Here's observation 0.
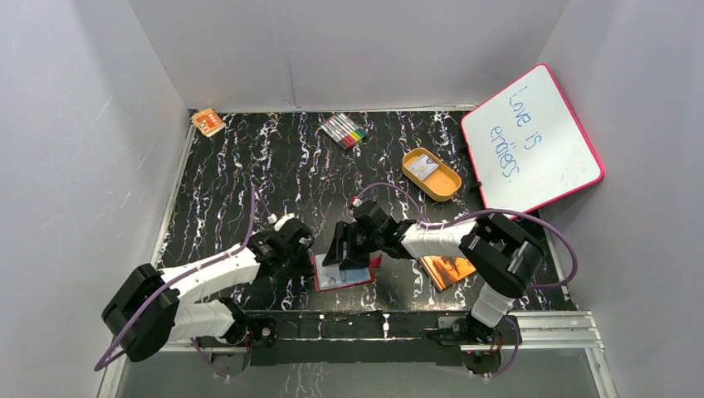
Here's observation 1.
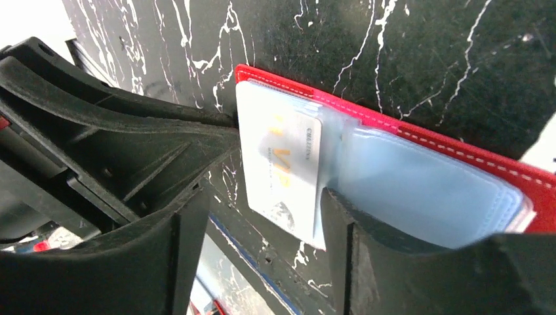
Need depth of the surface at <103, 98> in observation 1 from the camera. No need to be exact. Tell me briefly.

That's 159 millimeters.

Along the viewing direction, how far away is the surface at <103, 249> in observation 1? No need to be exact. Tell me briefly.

The depth is 70 millimeters.

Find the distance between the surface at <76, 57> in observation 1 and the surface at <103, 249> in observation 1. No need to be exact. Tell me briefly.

Looks like 608 millimeters.

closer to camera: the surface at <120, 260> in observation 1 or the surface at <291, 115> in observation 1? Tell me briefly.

That's the surface at <120, 260> in observation 1.

